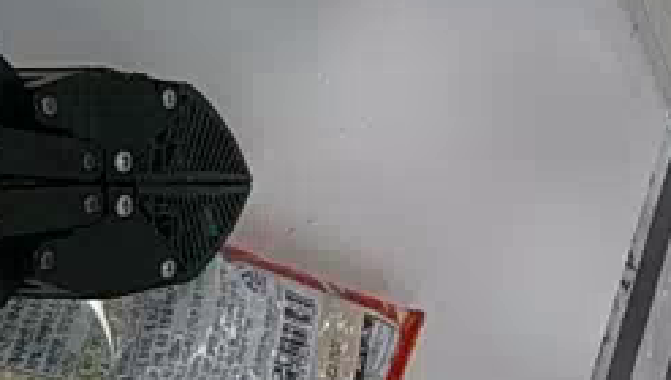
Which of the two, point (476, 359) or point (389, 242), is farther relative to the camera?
point (476, 359)

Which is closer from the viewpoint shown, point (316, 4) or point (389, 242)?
point (316, 4)

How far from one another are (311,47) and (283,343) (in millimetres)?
128

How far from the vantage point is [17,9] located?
0.628 ft

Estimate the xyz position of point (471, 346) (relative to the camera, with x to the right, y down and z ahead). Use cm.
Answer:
(9.0, 10.3, 38.2)

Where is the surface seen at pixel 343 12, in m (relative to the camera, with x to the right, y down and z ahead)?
(0.005, -0.084, 0.278)

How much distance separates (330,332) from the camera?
25.5 centimetres

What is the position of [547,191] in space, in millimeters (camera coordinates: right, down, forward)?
(159, 1, 427)

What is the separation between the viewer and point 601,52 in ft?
1.521

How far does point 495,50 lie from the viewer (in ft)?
1.189

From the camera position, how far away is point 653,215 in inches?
103.77

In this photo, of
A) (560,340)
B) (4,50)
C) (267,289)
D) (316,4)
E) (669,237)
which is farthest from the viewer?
(669,237)

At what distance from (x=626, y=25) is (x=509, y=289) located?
269 mm

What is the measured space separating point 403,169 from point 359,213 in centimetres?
3.7

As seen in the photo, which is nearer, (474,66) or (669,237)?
(474,66)

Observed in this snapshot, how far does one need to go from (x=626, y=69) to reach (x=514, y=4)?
195 millimetres

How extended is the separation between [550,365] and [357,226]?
25.8cm

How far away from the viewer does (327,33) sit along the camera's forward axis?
0.894ft

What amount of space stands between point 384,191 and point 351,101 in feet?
0.170

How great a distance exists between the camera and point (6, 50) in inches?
7.51

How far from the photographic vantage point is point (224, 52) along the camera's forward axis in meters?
0.239

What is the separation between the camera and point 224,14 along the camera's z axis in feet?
0.778

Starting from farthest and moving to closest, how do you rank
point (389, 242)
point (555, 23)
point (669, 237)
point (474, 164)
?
1. point (669, 237)
2. point (555, 23)
3. point (474, 164)
4. point (389, 242)
